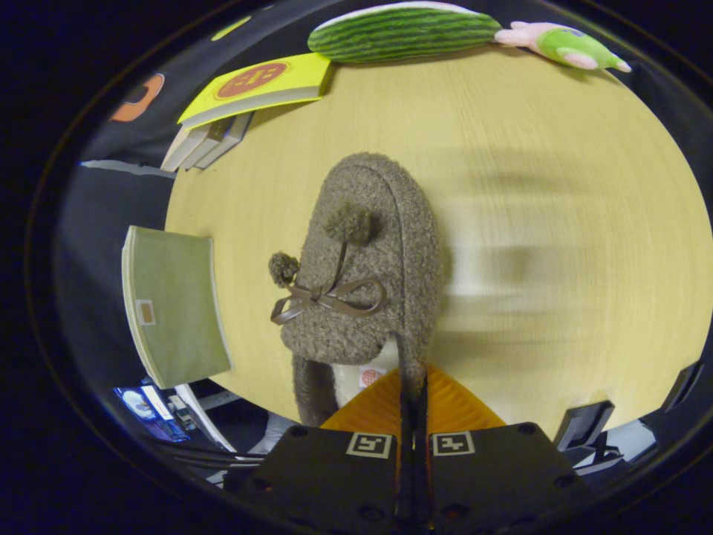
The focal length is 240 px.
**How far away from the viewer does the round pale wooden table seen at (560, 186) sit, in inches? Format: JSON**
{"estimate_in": 5.4}

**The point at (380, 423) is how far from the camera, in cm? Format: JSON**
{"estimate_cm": 7.7}

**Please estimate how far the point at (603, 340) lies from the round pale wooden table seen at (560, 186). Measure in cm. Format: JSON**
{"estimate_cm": 16.3}

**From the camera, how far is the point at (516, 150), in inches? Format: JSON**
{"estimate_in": 6.1}

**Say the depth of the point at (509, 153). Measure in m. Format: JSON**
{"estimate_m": 0.160}

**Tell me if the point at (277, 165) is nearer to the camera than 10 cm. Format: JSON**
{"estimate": false}

